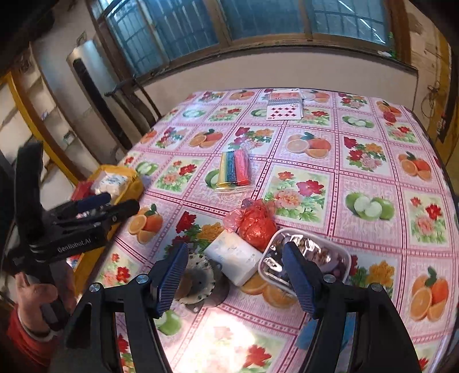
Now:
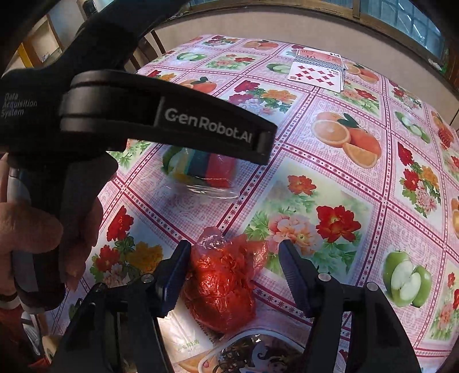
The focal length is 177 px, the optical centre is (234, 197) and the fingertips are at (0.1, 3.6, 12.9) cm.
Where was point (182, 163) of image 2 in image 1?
[221, 177]
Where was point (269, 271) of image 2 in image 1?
[280, 216]
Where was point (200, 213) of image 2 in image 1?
[237, 200]
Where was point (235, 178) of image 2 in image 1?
[251, 180]
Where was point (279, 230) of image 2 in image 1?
[280, 197]
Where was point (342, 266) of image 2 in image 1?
[318, 206]
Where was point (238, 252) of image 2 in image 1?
[263, 205]
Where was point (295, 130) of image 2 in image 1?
[277, 151]
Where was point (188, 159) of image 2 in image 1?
[225, 175]
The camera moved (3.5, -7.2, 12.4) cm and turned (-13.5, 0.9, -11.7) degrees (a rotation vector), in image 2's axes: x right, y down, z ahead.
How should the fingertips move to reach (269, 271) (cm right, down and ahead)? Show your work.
Match in image 1: (280, 216)
Lens distortion: small
Corrected for the turn = (280, 216) rotated by (13.5, -0.9, 11.7) degrees = (276, 183)
Shift in y = 183 - 271 = -88 px
Pixels from centre = 183 - 197 = -14 px
Depth = (focal length * move down - pixels from centre * move ahead) / shift = (177 * (-7.2) - (-14) * 12.4) / (-88) = (-1274.4 - (-173.6)) / (-88) = -1100.8 / (-88) = 12.5 cm
Right of the camera: about 2.7 cm
Down from the camera: about 5.7 cm
From the fingertips = (right, down, depth) - fingertips = (2.7, 5.7, 12.5) - (0.1, 3.6, 12.9) = (2.6, 2.1, -0.4) cm
Is that point where the fingertips would close? no
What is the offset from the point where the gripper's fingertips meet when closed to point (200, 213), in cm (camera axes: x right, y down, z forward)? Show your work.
Match in image 1: (237, 200)
Lens distortion: small
Corrected for the turn = (237, 200) rotated by (13.5, -0.9, 11.7) degrees = (238, 158)
Shift in y = 158 - 213 = -55 px
Pixels from centre = 158 - 197 = -39 px
Depth = (focal length * move down - pixels from centre * move ahead) / shift = (177 * (-7.2) - (-39) * 12.4) / (-55) = (-1274.4 - (-483.6)) / (-55) = -790.8 / (-55) = 14.4 cm
Right of the camera = (x - centre x) * depth / focal length = (200 - 234) * 14.4 / 177 = -2.8 cm
Down from the camera = (y - centre y) * depth / focal length = (213 - 197) * 14.4 / 177 = 1.3 cm
From the fingertips = (right, down, depth) - fingertips = (-2.8, 1.3, 14.4) - (0.1, 3.6, 12.9) = (-2.9, -2.3, 1.5) cm
Is that point where the fingertips would close? no
